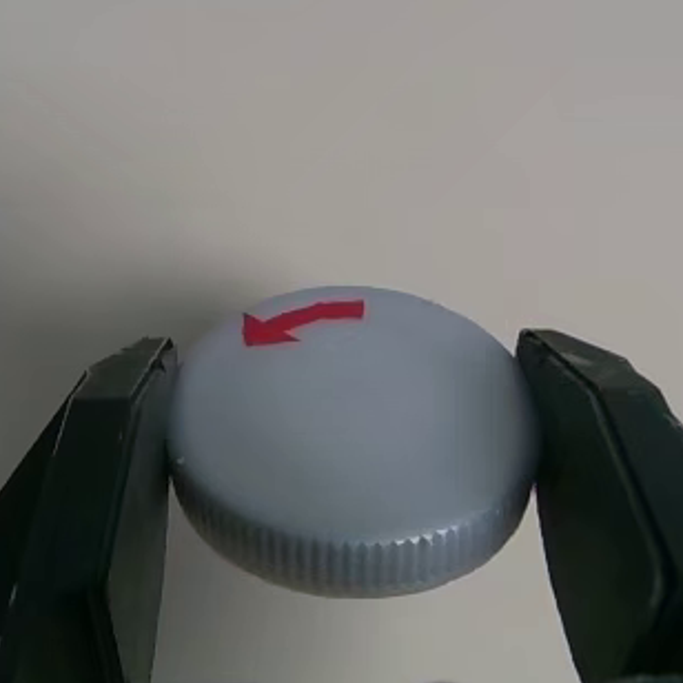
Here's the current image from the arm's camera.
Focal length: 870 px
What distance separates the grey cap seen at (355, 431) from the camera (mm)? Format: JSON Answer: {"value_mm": 108}
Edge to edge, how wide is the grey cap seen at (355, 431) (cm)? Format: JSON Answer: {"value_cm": 4.6}
